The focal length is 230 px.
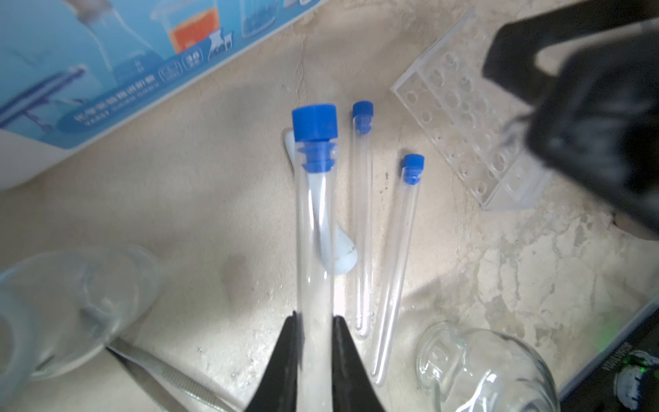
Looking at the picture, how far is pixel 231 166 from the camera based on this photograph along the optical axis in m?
0.159

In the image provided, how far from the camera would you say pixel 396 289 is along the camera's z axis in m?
0.178

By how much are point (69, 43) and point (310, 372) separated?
0.135 meters

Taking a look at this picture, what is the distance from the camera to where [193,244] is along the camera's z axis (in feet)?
0.488

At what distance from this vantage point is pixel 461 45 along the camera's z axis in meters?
0.217

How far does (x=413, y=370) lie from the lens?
0.579 ft

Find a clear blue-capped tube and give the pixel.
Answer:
[316,214]

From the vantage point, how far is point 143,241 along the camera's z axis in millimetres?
142

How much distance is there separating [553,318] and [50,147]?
0.387 m

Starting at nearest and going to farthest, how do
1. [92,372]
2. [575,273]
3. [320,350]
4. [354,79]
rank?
1. [320,350]
2. [92,372]
3. [354,79]
4. [575,273]

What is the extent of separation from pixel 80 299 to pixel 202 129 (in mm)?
106

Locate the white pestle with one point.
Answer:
(342, 253)

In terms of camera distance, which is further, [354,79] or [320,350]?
[354,79]

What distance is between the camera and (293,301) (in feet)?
0.526

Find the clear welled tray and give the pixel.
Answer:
[464, 117]

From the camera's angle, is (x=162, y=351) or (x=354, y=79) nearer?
(x=162, y=351)

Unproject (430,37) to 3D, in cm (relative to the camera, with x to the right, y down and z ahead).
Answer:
(10.4, -13.7, 21.0)

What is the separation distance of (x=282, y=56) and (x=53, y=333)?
18.3cm

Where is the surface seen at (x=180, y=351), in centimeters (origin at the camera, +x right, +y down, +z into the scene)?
(-8.3, 8.8, 14.2)

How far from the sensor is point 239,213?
0.157 m
